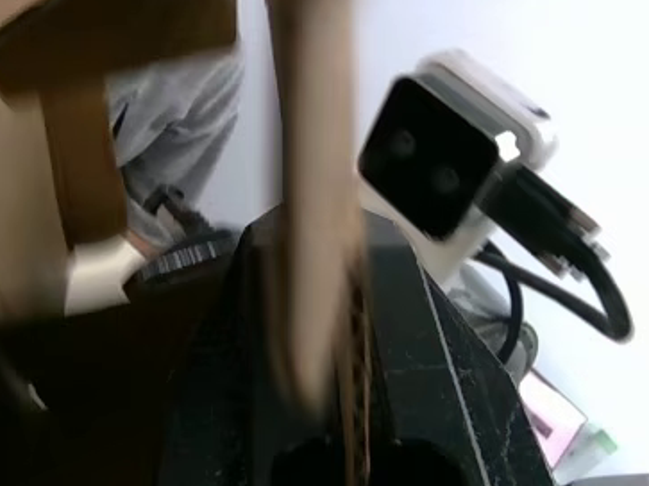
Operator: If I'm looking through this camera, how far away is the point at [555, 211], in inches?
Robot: 8.5in
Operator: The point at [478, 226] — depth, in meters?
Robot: 0.222m
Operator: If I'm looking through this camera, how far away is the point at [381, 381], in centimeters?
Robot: 6.6cm
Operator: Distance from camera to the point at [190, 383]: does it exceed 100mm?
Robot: No
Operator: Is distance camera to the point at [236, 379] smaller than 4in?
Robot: Yes
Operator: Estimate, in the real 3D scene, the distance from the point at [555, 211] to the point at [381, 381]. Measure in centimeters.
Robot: 16.3cm
